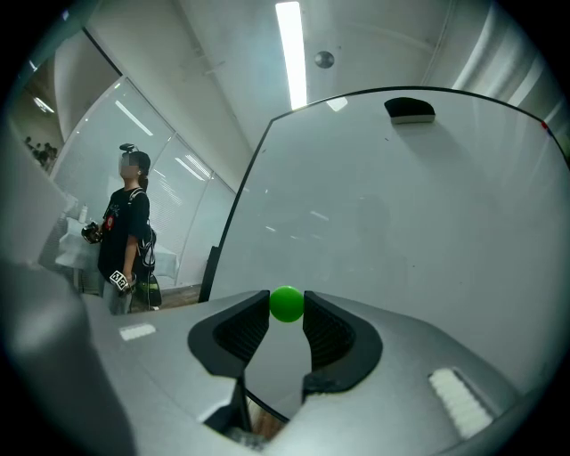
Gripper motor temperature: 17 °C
depth of pixel [228, 186] relative to the small green ball-shaped magnet at [286, 304], how much more
Use meters.
Answer:
2.819 metres
What's the distance from my viewpoint to pixel [327, 151]? Use meters.
Answer:
0.288 metres
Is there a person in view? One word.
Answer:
Yes
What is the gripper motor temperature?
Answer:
17 °C
Range to the big whiteboard at [401, 223]? Use meters.
Answer:
0.168 metres
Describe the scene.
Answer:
A wide-angle view shows a gripper with dark jaws in front of a large whiteboard, with a round green object at the jaw tips. A person in a dark T-shirt wearing gear on their head stands on the left, near glossy white panels. A long bright light runs along the ceiling.
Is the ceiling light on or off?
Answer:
The ceiling light is on.
